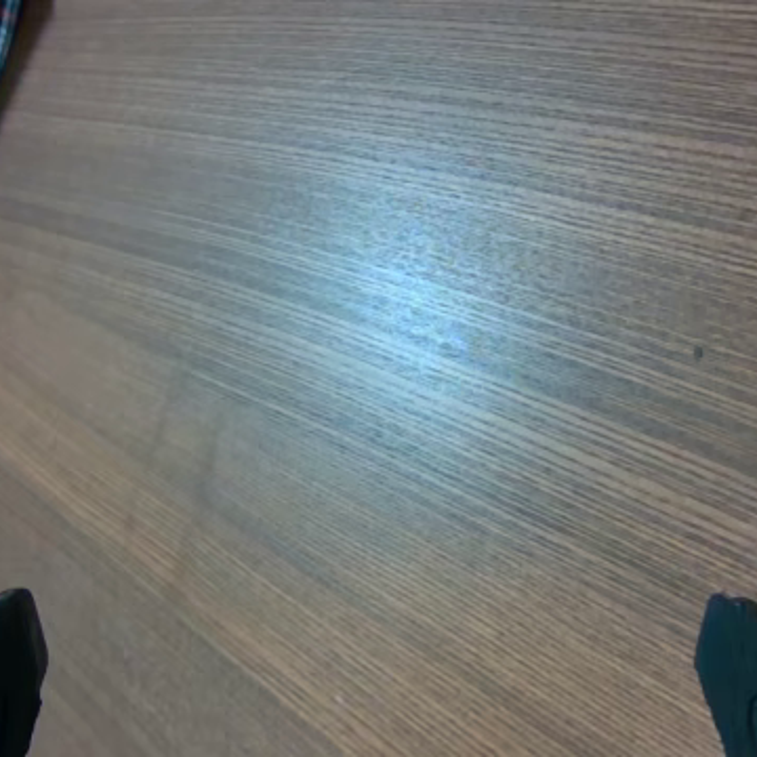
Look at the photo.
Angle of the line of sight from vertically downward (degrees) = 33°
